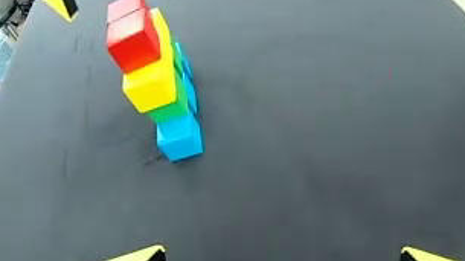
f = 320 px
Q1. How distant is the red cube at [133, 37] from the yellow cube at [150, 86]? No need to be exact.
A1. 4cm.

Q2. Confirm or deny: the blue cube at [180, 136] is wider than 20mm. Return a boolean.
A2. True

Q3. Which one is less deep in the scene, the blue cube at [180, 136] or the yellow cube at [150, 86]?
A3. The yellow cube.

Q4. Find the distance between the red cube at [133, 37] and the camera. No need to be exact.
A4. 19cm.

